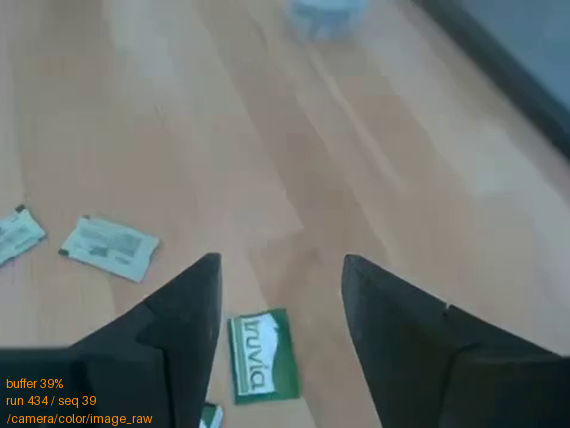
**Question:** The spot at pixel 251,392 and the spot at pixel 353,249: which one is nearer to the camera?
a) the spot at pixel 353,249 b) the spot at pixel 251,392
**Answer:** b

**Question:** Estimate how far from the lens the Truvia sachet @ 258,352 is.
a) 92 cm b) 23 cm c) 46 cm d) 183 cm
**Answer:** b

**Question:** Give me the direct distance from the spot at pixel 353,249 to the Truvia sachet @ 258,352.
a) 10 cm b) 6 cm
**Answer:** a

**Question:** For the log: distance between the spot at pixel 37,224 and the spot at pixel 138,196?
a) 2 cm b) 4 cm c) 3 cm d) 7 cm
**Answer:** d

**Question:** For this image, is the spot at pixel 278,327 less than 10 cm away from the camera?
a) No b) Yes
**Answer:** a

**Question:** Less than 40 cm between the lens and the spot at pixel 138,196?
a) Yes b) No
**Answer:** a

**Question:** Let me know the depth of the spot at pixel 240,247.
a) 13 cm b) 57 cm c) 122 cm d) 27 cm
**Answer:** d

